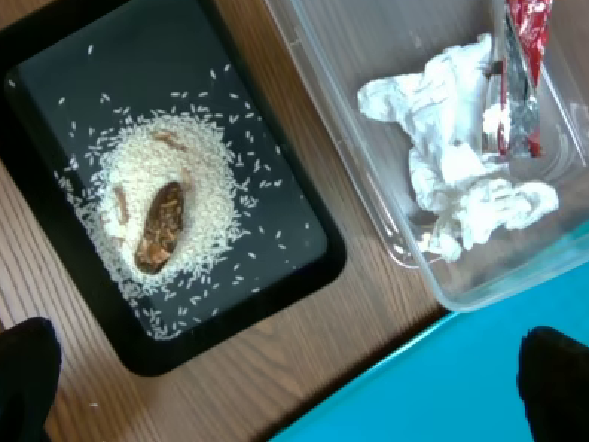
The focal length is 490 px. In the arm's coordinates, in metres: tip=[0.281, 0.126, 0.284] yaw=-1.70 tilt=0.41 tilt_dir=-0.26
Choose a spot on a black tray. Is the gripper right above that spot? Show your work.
Black tray: pixel (139, 15)
Spot straight below the gripper: (269, 199)
Error right in the picture ≈ -0.101 m
Error up in the picture ≈ 0.141 m
Picture right, in the arm's axes = (cos(yaw), sin(yaw)) = (cos(-1.70), sin(-1.70)) = (-0.129, -0.992)
Picture up, in the arm's axes = (-sin(yaw), cos(yaw)) = (0.992, -0.129)
Move = error right × picture right + error up × picture up = -0.101 × (-0.129, -0.992) + 0.141 × (0.992, -0.129) = (0.153, 0.082) m
Target = tip + move = (0.281, 0.126) + (0.153, 0.082) = (0.434, 0.208) m
Distance to move = √(0.153² + 0.082²) = 0.174 m
Lined up (within 0.02 m)? 0.174 ≥ 0.02, so no
